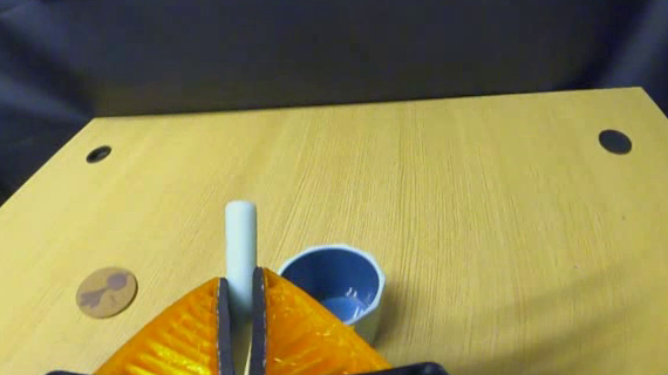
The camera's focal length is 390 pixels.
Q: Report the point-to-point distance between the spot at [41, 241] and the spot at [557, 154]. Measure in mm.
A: 728 mm
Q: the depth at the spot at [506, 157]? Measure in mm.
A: 453 mm
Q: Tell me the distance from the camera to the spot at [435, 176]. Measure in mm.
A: 453 mm
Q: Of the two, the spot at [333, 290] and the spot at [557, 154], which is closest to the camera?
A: the spot at [333, 290]
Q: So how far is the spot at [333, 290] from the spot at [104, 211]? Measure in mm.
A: 366 mm
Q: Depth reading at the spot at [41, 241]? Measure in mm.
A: 427 mm
